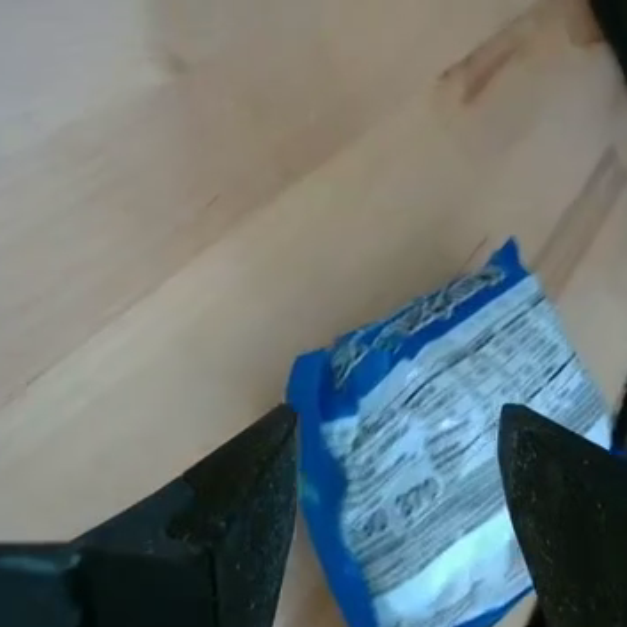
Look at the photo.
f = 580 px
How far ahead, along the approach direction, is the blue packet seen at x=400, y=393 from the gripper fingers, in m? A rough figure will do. 0.04 m.
